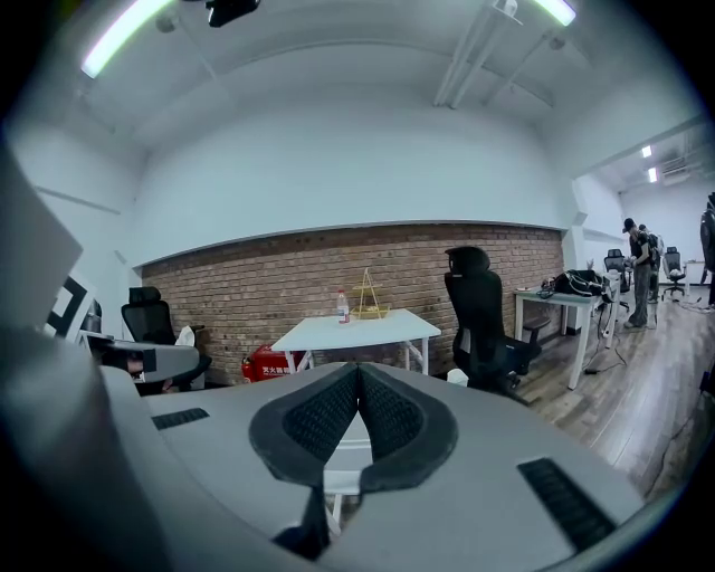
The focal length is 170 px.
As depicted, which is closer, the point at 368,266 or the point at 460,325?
the point at 460,325

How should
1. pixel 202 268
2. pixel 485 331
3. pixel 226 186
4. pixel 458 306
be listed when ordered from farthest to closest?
pixel 202 268
pixel 226 186
pixel 458 306
pixel 485 331

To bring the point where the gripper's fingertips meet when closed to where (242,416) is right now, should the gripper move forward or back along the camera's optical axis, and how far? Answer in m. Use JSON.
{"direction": "back", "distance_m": 0.061}

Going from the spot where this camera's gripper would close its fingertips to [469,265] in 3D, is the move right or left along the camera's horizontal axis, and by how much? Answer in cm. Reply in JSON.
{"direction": "right", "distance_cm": 64.0}

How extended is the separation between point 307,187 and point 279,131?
70.1 centimetres

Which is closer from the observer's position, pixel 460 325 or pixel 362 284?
pixel 460 325

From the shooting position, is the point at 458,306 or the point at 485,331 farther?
the point at 458,306

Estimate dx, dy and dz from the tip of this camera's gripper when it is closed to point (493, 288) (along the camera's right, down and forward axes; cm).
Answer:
(70.2, -0.9, 63.0)

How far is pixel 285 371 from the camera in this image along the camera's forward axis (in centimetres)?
110.1

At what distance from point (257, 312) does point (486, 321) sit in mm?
1650

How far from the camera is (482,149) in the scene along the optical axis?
1.215m

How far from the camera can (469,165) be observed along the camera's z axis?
1.213 m

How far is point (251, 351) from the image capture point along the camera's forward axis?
1.286m

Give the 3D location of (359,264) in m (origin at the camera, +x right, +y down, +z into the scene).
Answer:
(0.008, -0.126, 1.318)

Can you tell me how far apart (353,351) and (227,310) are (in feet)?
3.842

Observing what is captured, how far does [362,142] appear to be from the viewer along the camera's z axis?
1175mm

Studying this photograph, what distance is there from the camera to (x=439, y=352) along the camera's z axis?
1342 mm

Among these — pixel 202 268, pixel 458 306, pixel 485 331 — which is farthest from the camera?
pixel 202 268

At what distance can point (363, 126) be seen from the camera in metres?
1.171

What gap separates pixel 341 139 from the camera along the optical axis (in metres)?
1.167

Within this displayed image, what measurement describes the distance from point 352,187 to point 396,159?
1.475ft

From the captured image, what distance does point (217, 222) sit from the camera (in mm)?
1143

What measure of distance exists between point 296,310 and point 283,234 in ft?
1.985

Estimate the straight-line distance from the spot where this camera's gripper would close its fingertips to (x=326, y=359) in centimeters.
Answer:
136.3

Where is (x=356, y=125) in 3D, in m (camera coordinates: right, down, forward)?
(-0.011, -1.343, 1.168)

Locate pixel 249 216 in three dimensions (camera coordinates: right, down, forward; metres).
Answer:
(-0.853, -0.505, 1.155)

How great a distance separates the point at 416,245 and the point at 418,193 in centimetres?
41.1
